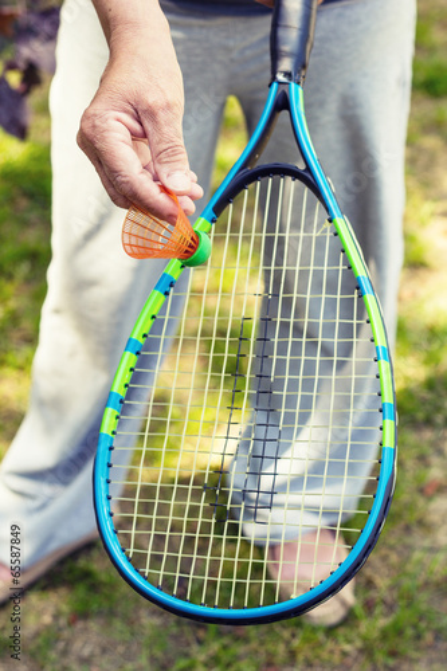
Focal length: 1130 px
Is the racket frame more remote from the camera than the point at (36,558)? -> no
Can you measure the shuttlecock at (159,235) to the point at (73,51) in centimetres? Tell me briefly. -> 21.6 cm
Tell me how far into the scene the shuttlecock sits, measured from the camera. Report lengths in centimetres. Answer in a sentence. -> That's 79.5 cm.
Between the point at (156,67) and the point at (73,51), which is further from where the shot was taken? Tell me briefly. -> The point at (73,51).
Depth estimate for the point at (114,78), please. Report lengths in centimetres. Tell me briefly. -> Looks like 77.1 cm.
